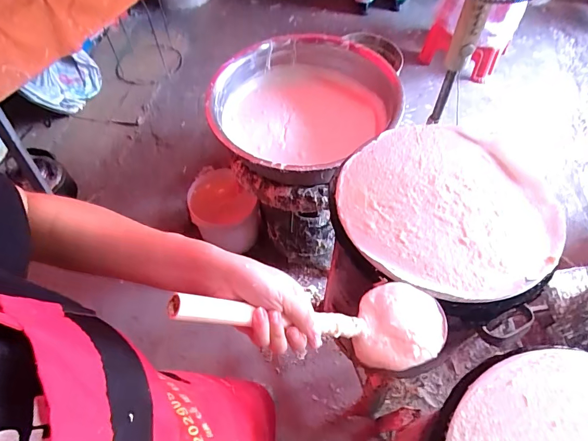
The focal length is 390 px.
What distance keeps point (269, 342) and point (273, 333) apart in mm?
11

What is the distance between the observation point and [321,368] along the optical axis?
137.0 cm

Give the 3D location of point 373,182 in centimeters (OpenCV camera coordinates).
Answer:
(14.8, -7.1, 71.8)

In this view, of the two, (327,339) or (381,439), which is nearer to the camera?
(381,439)

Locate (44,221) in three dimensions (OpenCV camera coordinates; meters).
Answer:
(-0.223, 0.001, 0.346)

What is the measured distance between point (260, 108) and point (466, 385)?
0.98 m

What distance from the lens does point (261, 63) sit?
1257 mm

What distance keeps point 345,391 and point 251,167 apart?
82.3 centimetres

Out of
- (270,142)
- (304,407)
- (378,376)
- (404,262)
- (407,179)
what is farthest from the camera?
(304,407)

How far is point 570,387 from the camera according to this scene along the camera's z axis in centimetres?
51.9

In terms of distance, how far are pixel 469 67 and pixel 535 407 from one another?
2376mm

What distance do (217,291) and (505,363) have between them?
1.419ft

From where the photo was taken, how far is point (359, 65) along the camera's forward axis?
1199 millimetres

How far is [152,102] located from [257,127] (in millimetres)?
1192

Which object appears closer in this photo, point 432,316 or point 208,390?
point 432,316

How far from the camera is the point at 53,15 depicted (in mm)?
1277

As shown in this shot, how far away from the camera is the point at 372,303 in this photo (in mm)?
468

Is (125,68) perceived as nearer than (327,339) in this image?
No

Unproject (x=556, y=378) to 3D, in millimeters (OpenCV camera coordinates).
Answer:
(356, 214, 526)

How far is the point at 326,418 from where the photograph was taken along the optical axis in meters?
1.30

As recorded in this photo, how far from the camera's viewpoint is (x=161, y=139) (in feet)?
6.72

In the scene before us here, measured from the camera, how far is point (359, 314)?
0.47m

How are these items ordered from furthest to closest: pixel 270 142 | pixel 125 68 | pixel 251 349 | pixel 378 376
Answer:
pixel 125 68 > pixel 251 349 > pixel 270 142 > pixel 378 376
